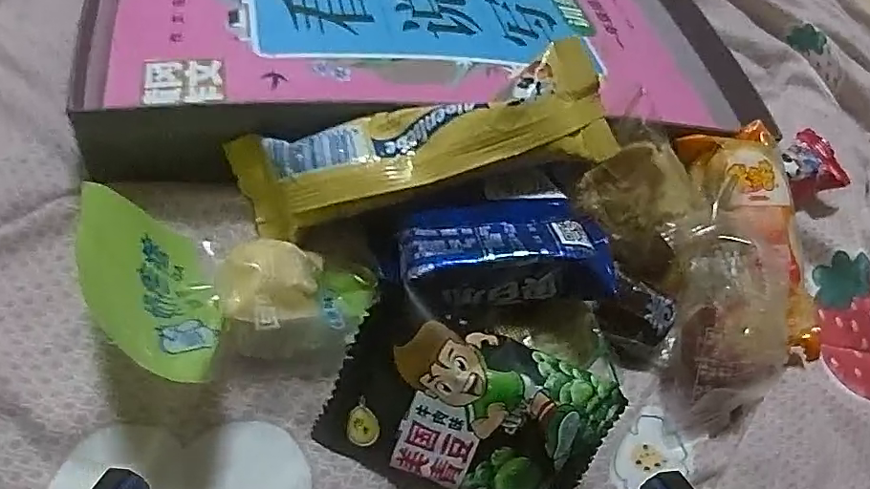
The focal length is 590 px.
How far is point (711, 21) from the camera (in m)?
0.32
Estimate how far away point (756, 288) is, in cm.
17.4
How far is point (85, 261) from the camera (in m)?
0.12
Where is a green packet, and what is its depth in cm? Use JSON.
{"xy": [478, 414], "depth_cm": 14.4}
